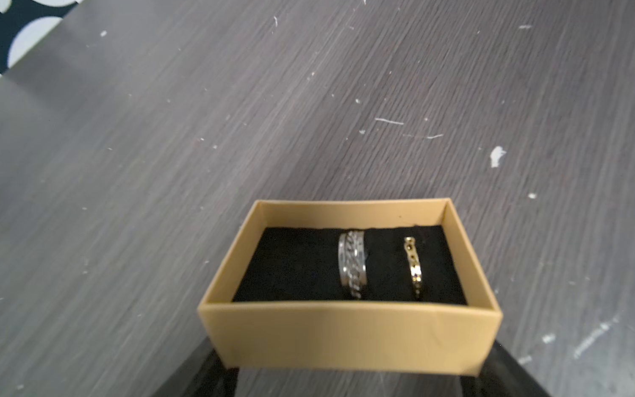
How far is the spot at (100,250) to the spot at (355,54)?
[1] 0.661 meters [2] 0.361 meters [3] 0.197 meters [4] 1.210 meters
3
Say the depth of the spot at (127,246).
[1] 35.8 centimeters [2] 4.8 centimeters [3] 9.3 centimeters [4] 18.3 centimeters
4
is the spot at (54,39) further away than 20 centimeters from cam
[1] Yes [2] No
1
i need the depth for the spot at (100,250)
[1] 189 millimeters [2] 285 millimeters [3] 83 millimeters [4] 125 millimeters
1
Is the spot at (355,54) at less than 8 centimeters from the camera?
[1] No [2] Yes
1
